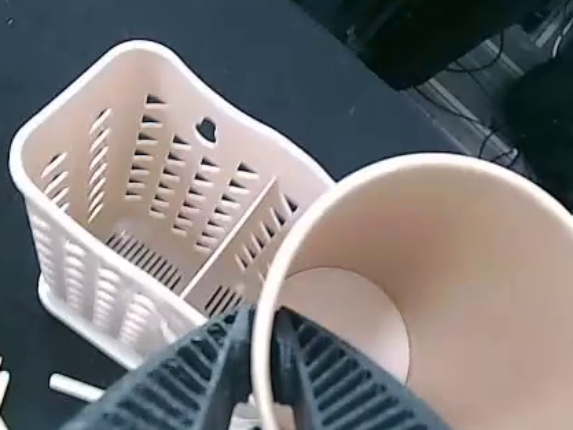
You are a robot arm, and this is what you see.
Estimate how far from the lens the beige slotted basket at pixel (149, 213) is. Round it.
About 34 centimeters
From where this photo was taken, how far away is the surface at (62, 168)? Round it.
About 25 centimeters
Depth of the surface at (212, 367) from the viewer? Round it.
About 11 centimeters
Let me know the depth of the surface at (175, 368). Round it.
About 11 centimeters
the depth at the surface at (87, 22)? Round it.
About 39 centimeters
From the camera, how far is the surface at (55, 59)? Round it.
About 38 centimeters
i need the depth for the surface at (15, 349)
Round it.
About 32 centimeters
